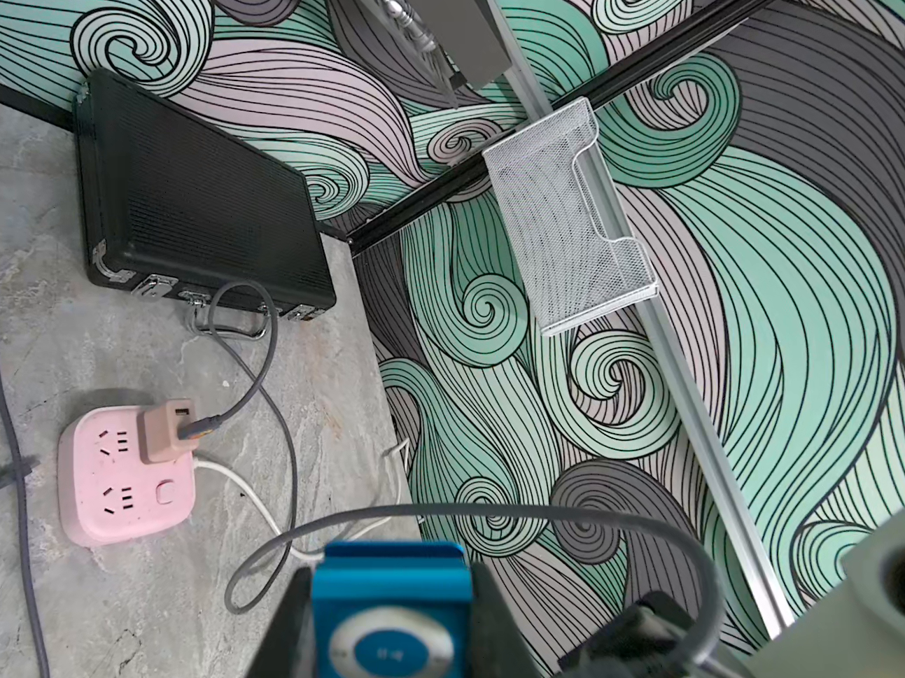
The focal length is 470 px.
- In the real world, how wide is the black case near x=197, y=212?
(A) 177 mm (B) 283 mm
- B
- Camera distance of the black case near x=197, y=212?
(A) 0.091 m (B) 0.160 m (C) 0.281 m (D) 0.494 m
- D
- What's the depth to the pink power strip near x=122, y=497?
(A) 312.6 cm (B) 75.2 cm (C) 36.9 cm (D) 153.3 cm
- C
